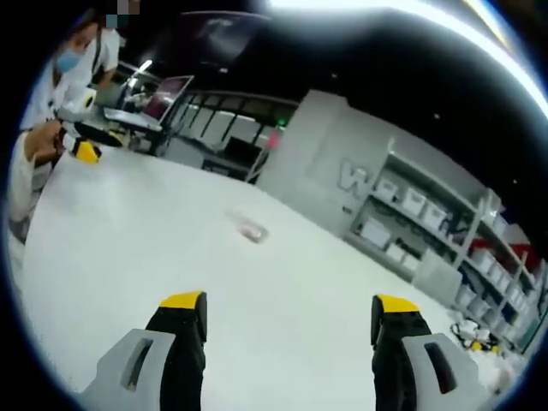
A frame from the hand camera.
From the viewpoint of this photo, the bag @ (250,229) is 448 millimetres away.
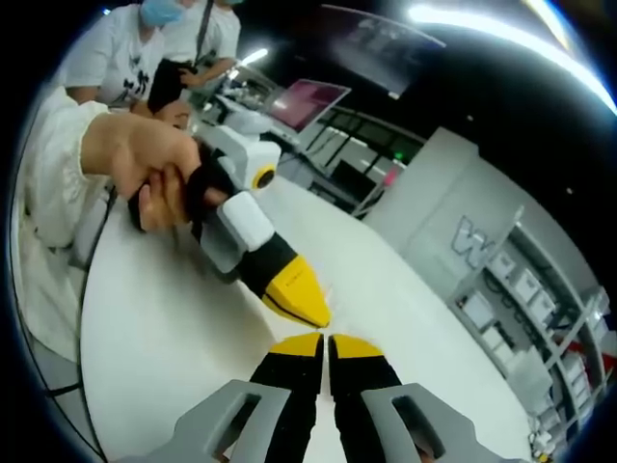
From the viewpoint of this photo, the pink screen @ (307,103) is 589 millimetres away.
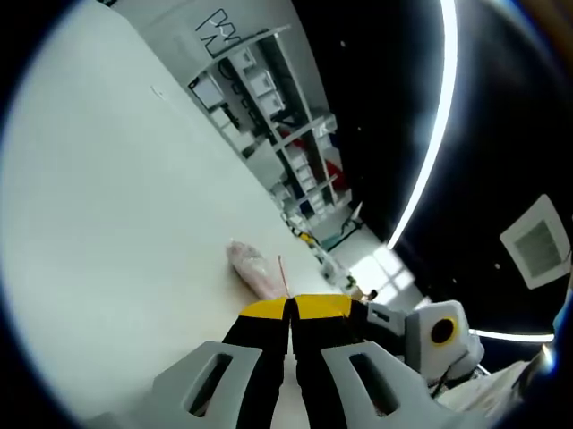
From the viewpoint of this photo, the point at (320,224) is 5490 millimetres away.
